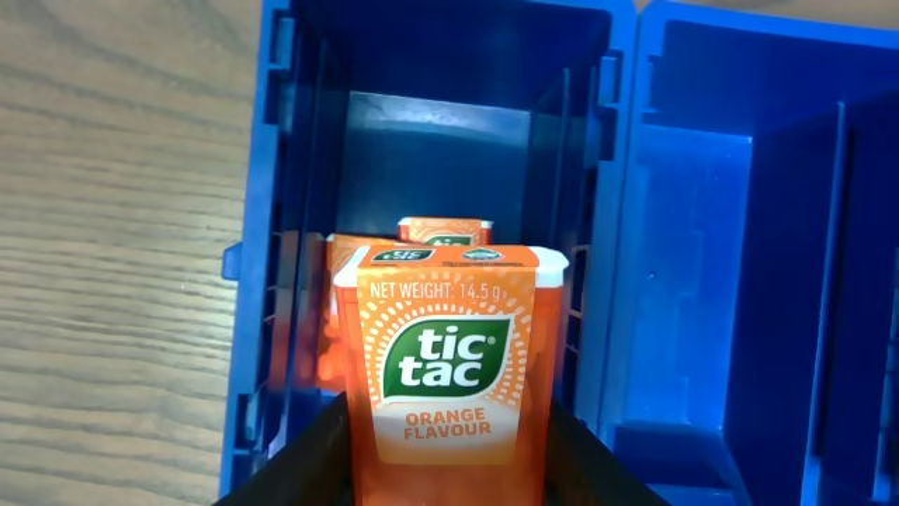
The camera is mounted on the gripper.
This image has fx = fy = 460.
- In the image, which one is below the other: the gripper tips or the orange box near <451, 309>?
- the gripper tips
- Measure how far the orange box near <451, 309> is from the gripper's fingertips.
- 3.5 cm
